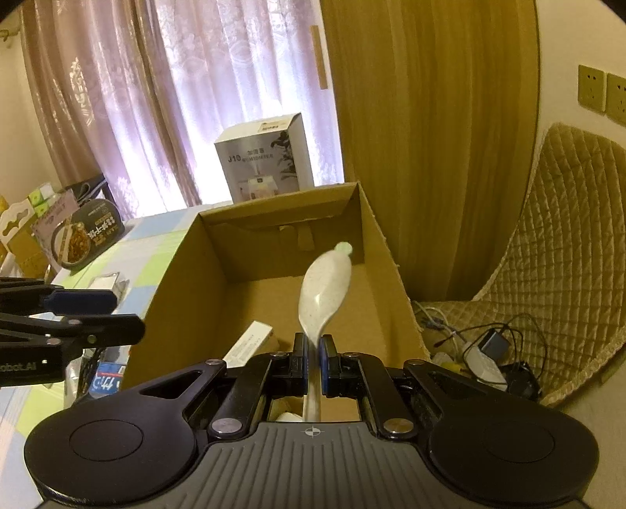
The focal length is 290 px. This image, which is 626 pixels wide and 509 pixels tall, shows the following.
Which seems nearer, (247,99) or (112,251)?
(112,251)

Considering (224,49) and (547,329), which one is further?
(224,49)

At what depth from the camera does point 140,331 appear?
0.507ft

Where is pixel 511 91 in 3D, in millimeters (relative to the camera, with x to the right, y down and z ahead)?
(452, -406, 453)

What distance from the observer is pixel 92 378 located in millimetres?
298

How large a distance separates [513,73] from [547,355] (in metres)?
0.62

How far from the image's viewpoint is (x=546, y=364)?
17.80 inches

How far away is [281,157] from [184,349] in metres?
0.33

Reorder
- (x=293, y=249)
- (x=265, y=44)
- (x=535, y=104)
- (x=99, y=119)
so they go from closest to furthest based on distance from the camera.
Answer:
(x=293, y=249) < (x=535, y=104) < (x=265, y=44) < (x=99, y=119)

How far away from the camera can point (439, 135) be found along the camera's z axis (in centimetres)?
54.9

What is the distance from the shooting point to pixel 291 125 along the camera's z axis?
439 mm

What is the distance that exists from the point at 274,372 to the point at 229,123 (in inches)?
59.40

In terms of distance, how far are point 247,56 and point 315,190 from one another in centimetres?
119.5

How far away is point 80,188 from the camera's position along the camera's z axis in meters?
1.23

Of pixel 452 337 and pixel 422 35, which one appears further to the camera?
pixel 452 337

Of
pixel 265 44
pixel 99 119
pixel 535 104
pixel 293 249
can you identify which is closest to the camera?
pixel 293 249

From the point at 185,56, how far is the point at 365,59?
3.703ft

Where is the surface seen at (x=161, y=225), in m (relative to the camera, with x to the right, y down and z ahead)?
(-0.366, -0.111, 0.646)

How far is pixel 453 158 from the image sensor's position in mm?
581

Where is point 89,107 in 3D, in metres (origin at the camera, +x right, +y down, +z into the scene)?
(-1.286, -0.945, 1.131)

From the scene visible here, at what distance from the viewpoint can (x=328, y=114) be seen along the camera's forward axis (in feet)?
4.09

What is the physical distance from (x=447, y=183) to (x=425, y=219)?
4.39 inches

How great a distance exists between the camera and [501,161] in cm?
57.3
